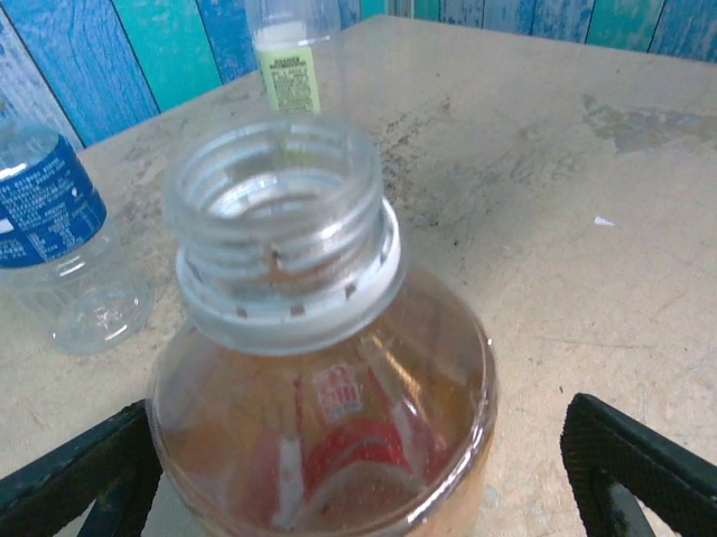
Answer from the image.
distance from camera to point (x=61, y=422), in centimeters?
23.2

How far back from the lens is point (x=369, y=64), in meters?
0.564

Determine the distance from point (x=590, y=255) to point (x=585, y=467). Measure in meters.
0.235

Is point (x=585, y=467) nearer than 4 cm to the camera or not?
no

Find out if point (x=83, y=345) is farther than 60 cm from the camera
no

